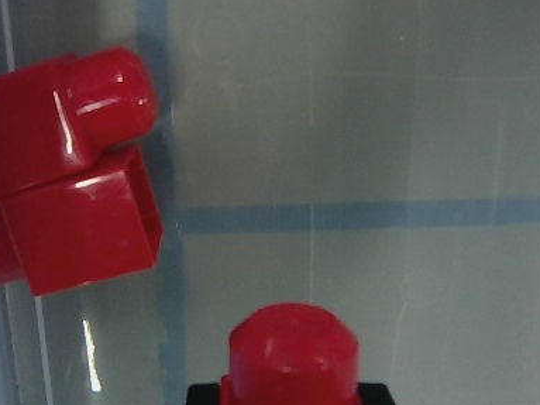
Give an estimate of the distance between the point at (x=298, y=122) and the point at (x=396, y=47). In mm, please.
approximately 40 millimeters
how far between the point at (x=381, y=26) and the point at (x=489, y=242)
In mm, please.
approximately 86 millimeters
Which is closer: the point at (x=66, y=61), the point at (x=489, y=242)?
the point at (x=66, y=61)
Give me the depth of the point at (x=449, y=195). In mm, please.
approximately 230 millimeters
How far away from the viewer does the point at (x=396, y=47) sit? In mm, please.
approximately 213 millimeters
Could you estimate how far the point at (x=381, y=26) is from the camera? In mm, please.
approximately 211 millimeters
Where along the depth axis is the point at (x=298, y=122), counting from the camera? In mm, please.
approximately 217 millimeters
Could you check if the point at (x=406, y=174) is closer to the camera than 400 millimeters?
yep
